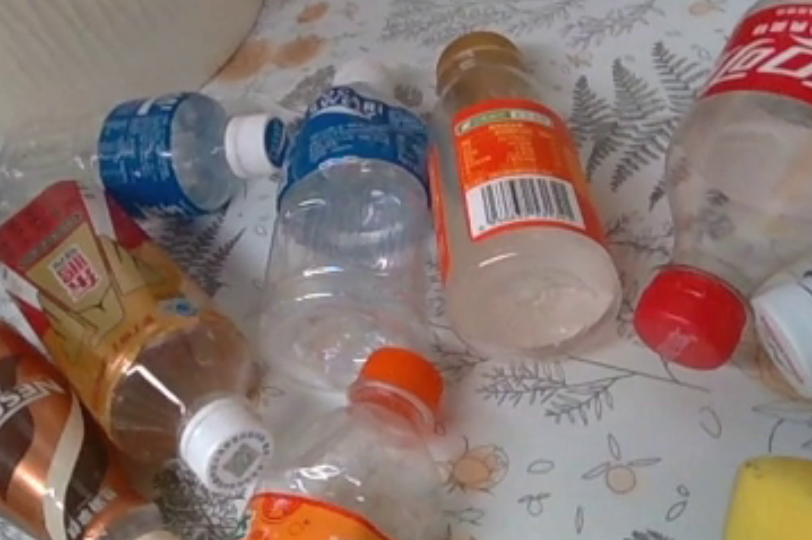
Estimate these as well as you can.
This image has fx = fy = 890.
If this photo were flipped vertically, would the red cap seen at [690, 317] appear on the left or right side of the gripper?
Right
To approach the red cap seen at [690, 317] from its side facing toward the gripper, should you come in from the right or left, in the camera's view?
Left
